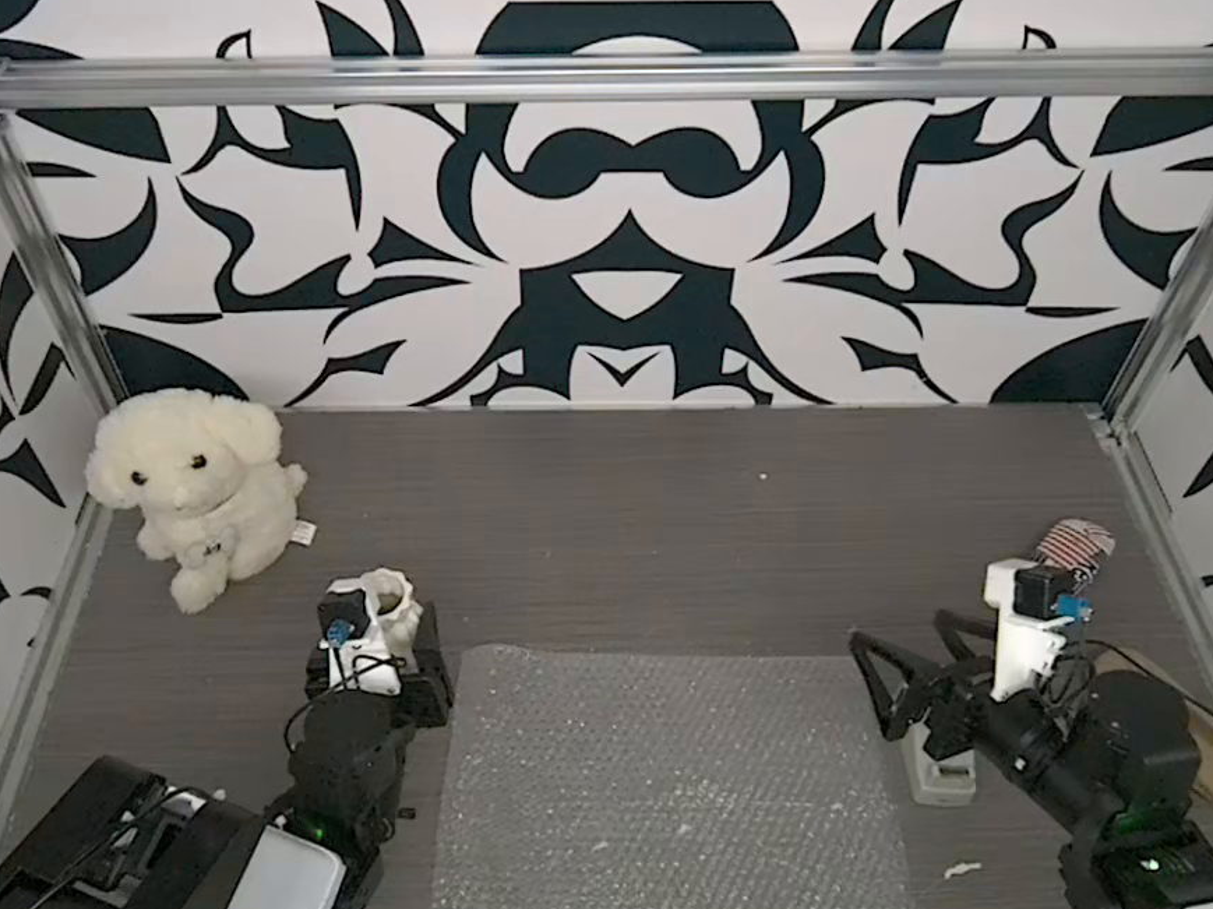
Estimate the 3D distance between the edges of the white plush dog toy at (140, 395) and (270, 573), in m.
0.222
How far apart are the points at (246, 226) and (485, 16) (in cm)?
33.4
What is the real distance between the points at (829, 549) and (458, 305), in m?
0.479
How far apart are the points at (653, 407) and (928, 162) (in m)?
0.406
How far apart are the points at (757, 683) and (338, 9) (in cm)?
71.1
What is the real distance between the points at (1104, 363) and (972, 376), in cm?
14.7
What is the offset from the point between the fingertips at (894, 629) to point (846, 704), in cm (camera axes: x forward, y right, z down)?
18.1, 1.0, 8.9
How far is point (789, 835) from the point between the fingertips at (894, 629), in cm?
22.2
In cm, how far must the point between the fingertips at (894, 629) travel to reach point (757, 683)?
22.3
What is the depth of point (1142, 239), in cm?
109.7
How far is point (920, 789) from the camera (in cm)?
92.4
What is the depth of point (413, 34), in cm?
92.8
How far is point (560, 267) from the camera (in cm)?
112.9
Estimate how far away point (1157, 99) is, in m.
0.987
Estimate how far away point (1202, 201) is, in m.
1.059
